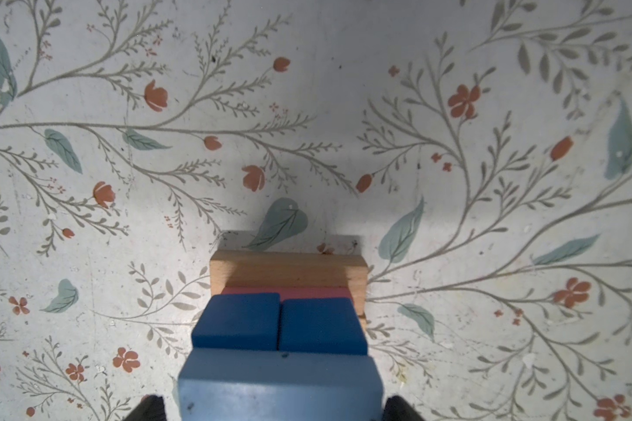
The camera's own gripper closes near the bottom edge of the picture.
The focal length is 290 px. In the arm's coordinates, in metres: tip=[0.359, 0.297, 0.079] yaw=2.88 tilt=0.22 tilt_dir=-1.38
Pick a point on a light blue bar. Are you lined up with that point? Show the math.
Light blue bar: at (279, 410)
Spot straight below the gripper: (271, 412)
Offset right in the picture ~ 0.003 m
Offset up in the picture ~ 0.008 m
Picture right, in the arm's axes = (cos(yaw), sin(yaw)) = (cos(2.88), sin(2.88)) = (-0.966, 0.259)
Picture up, in the arm's axes = (-sin(yaw), cos(yaw)) = (-0.259, -0.966)
Move = offset right * picture right + offset up * picture up = 0.003 * (-0.966, 0.259) + 0.008 * (-0.259, -0.966) = (-0.005, -0.007) m
New position = tip + move = (0.359, 0.297) + (-0.005, -0.007) = (0.354, 0.290) m
Length of the move = sqrt((-0.005)**2 + (-0.007)**2) = 0.009 m
Lined up (within 0.02 m)? 0.009 < 0.02, so yes
